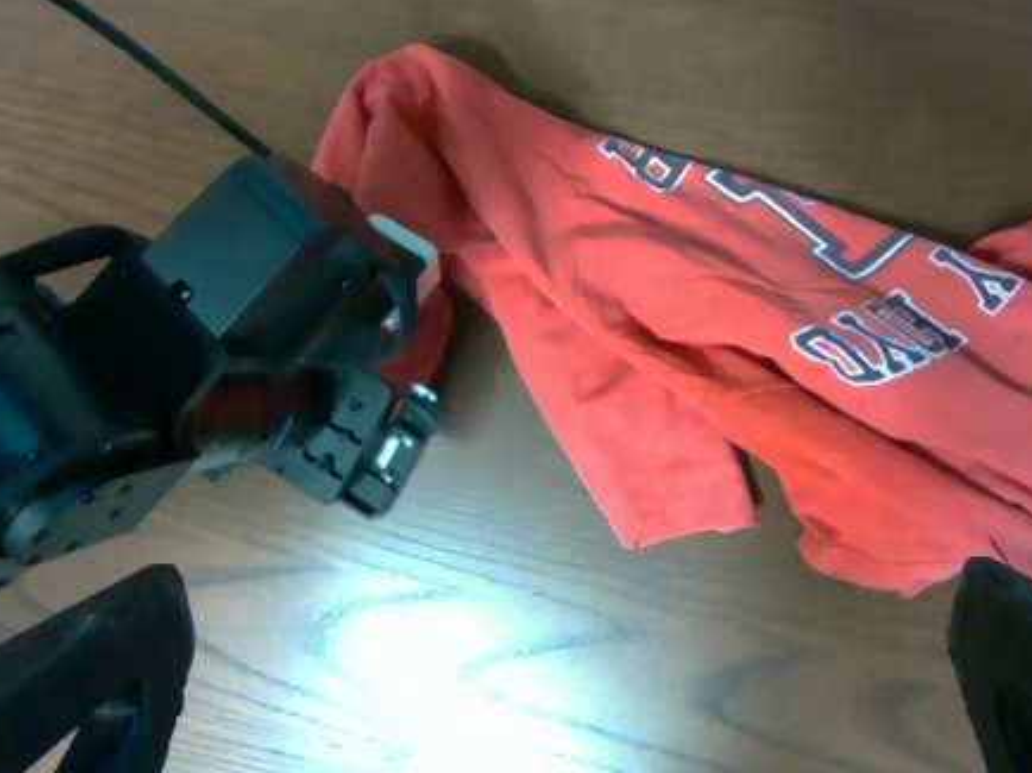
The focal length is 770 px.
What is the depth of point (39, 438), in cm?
18.8
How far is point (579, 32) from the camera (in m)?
0.474
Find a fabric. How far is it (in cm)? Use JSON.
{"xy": [947, 384], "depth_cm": 38.3}
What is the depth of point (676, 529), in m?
0.430
